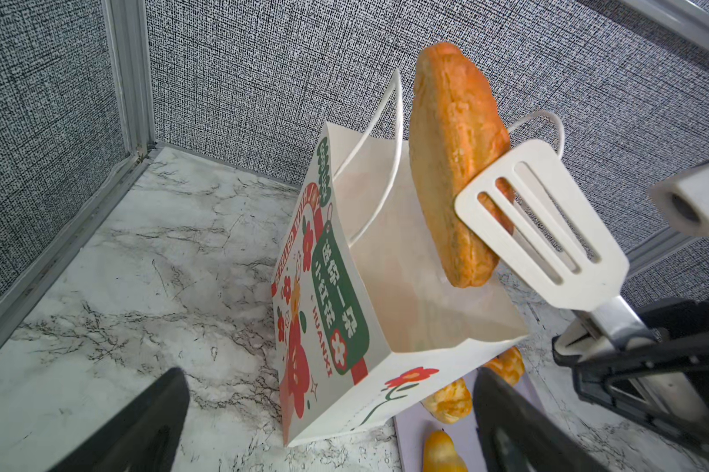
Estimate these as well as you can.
Relative to the end effector, the white paper bag seen at <349, 312> falls on the right.
Depth-wise, along the approach, the white paper bag seen at <349, 312> lies in front of the fingers by 8 centimeters.
